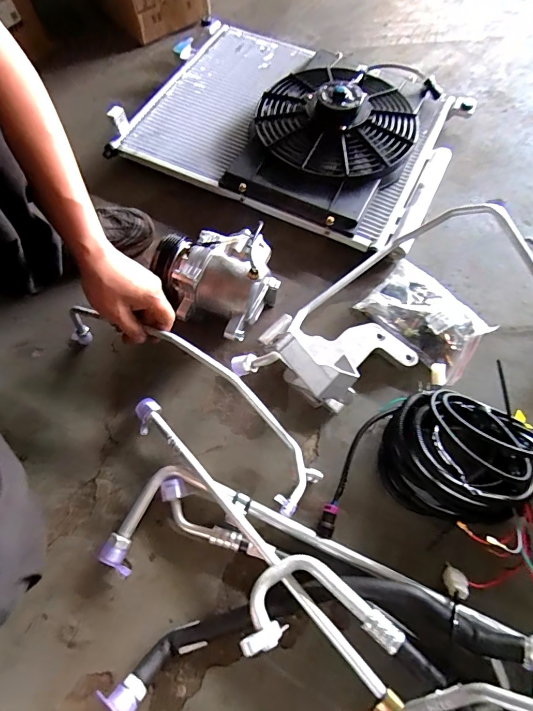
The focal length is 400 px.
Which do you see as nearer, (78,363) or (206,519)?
(206,519)

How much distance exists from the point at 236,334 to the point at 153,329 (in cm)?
10.8

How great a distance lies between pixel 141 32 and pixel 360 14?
0.518 m

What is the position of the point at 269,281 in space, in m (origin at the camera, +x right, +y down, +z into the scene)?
(0.005, -0.110, 0.602)

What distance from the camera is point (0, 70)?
36.8 centimetres

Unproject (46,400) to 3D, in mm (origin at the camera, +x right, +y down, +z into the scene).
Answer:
(-312, 64, 573)

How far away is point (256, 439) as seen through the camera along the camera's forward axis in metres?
0.551

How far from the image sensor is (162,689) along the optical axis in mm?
432

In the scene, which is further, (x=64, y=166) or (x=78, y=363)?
(x=78, y=363)

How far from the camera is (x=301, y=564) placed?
16.99 inches

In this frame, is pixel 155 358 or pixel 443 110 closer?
pixel 155 358

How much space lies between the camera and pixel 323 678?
43.4 centimetres

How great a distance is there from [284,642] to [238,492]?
6.56 inches

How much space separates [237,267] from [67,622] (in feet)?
1.548

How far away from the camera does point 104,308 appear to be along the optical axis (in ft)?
1.509

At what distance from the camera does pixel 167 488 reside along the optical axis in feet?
1.631

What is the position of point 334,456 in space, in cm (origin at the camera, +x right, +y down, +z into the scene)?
(9.0, 13.3, 53.2)

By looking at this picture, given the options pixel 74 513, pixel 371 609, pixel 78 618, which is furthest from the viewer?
pixel 74 513

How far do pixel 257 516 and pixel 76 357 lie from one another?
13.91 inches

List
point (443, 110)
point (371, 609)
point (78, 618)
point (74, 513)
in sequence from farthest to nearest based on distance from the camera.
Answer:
point (443, 110), point (74, 513), point (78, 618), point (371, 609)

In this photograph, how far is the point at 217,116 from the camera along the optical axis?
0.775 meters

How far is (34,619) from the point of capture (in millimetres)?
456

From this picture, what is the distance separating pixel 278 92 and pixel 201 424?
0.645 meters
